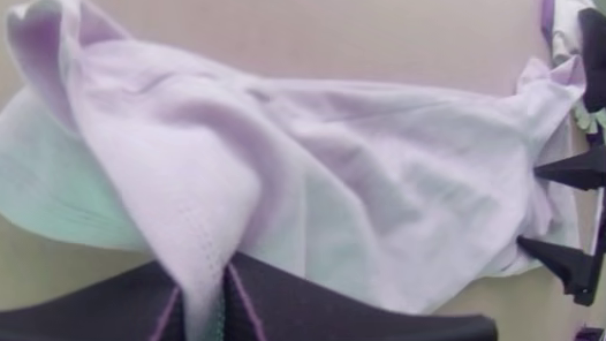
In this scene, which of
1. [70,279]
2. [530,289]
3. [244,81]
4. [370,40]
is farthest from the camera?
[530,289]

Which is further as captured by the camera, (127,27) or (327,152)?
(327,152)

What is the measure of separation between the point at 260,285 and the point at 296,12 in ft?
0.694

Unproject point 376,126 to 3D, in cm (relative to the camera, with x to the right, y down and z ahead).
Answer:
(4.9, -2.9, 26.0)

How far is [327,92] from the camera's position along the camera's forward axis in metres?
0.238

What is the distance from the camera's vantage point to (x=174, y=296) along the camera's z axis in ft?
0.228

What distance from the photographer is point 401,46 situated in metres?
0.302

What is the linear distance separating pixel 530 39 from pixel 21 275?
2.058 ft

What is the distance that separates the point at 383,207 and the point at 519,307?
27.9 centimetres

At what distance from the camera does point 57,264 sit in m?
0.153

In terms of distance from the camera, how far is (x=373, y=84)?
266 millimetres

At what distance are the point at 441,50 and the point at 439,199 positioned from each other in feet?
0.469

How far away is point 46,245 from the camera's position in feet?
0.497

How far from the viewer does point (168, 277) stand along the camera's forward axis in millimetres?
79

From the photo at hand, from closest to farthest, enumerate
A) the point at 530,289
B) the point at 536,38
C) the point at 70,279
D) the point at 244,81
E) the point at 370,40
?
the point at 70,279 → the point at 244,81 → the point at 370,40 → the point at 530,289 → the point at 536,38

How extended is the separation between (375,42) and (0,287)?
284mm

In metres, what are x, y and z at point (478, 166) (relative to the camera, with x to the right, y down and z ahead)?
(0.150, -0.002, 0.313)

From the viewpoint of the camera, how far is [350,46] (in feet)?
0.883

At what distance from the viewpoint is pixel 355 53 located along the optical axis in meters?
0.270

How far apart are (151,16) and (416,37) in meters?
0.220

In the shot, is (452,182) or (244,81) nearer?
(244,81)

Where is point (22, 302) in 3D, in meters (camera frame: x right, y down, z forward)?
(-0.124, 0.064, 0.141)

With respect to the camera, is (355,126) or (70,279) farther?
(355,126)
